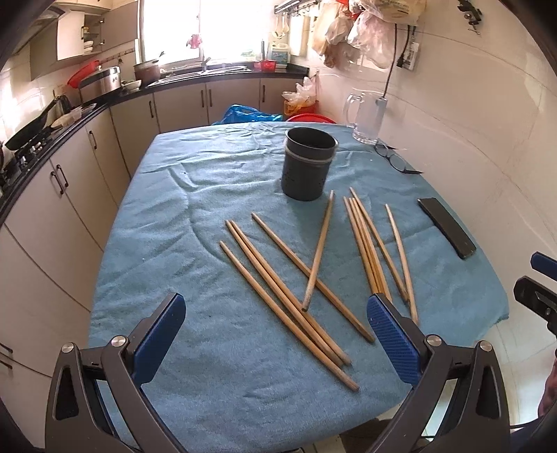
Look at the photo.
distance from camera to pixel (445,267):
27.3 centimeters
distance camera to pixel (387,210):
35.4 centimeters
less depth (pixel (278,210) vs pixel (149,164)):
pixel (278,210)
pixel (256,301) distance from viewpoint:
22.9 centimeters
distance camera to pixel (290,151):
29.8 centimeters
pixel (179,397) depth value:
14.5 centimeters
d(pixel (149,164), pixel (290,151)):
33.1 centimeters
